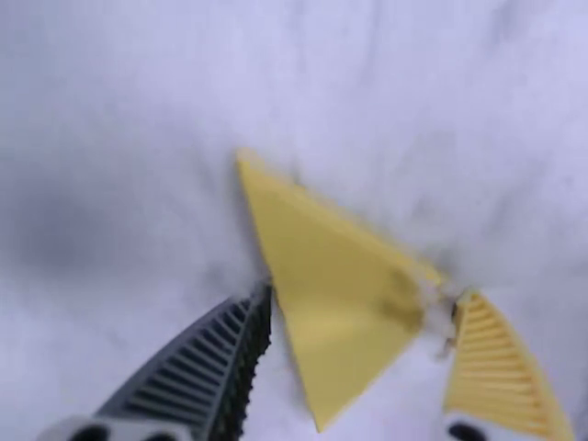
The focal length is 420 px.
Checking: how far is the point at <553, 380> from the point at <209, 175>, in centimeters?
~13.1 cm

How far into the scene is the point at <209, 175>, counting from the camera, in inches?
~4.4 in

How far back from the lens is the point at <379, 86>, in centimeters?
~9.9 cm

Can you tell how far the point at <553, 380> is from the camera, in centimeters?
~13.9 cm

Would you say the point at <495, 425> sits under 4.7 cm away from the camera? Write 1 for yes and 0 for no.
0

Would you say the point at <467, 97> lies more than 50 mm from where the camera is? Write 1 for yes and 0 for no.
1

